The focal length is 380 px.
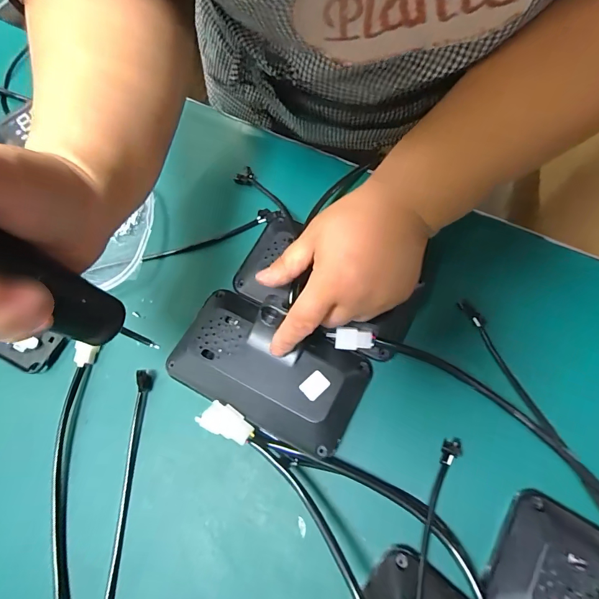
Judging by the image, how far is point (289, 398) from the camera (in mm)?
294

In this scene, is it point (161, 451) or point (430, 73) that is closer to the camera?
point (430, 73)

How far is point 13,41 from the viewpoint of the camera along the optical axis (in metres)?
0.580

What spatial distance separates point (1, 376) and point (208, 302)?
23.7 centimetres

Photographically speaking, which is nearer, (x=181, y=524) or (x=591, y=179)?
(x=181, y=524)

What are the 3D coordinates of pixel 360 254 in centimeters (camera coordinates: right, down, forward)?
(4.0, -3.0, 25.2)

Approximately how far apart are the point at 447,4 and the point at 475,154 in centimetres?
8.4

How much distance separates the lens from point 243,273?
35.7 cm

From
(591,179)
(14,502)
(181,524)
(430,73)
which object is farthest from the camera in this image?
(591,179)

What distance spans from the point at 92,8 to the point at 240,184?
0.643 feet

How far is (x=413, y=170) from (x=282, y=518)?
27.5cm

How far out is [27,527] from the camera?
0.368 m

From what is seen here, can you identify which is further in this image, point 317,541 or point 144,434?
point 144,434

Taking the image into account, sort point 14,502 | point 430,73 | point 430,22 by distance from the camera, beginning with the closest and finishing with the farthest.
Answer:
point 430,22 < point 430,73 < point 14,502

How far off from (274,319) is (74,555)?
0.239 metres

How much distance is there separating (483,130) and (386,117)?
11.4cm

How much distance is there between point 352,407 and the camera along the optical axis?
1.005 feet

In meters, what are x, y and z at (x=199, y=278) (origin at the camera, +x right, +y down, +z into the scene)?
(-0.101, -0.021, 0.379)

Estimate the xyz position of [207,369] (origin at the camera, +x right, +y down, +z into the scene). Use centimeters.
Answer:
(-7.5, 5.7, 30.8)

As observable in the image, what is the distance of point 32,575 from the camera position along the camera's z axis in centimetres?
35.5

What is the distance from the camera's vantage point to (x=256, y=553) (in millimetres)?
290

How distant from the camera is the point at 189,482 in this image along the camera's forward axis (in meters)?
0.310

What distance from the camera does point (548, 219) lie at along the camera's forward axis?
73.6 cm
